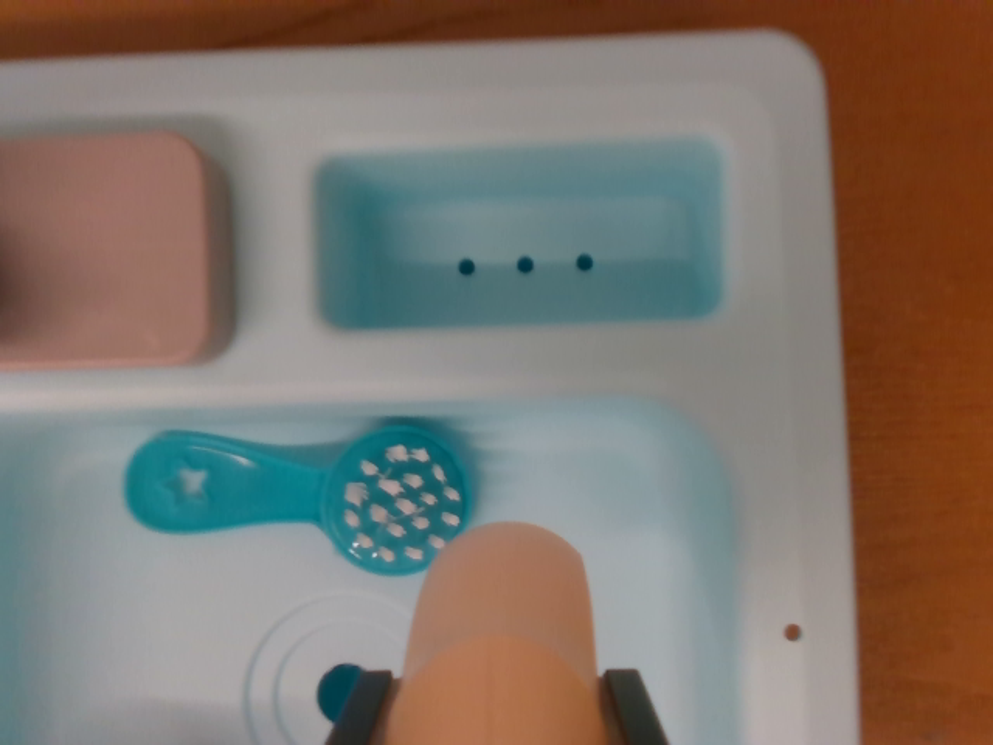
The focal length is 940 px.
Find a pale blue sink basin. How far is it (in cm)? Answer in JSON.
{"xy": [666, 512], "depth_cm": 26.8}
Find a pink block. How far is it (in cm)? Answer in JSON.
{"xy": [100, 250], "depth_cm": 20.1}
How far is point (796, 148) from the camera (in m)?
0.211
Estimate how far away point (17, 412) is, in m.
0.222
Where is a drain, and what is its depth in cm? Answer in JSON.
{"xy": [334, 685], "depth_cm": 27.7}
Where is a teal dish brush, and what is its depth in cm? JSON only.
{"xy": [309, 497], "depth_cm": 26.5}
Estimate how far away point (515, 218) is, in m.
0.254
